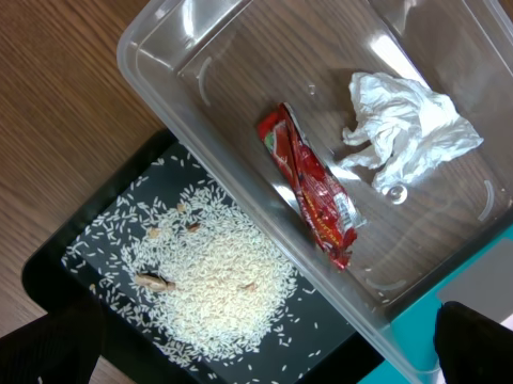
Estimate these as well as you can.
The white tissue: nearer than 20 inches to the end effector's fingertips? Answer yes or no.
yes
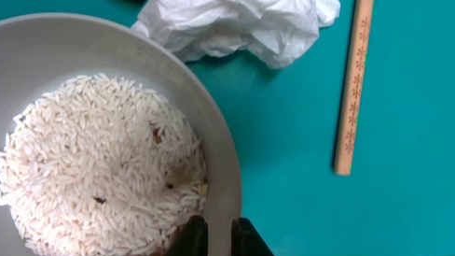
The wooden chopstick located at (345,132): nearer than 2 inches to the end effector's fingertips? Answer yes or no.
no
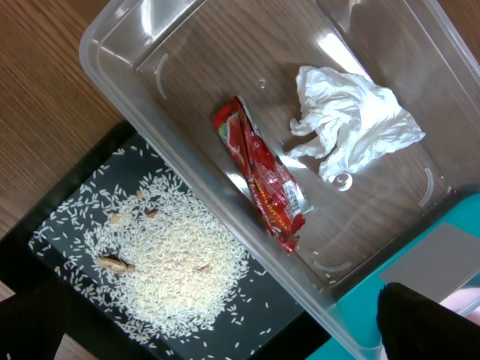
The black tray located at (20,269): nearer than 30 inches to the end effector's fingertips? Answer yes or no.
yes
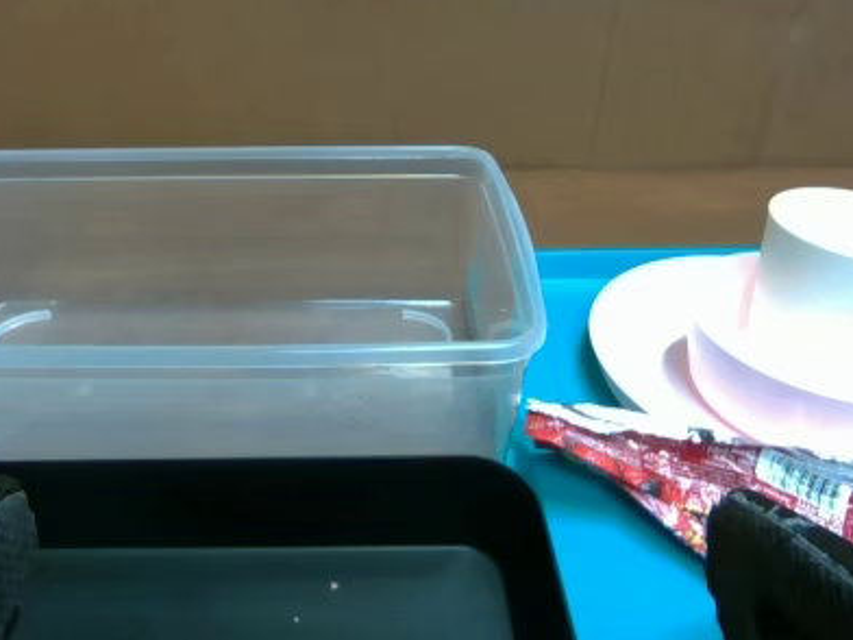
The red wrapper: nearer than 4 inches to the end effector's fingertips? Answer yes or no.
no
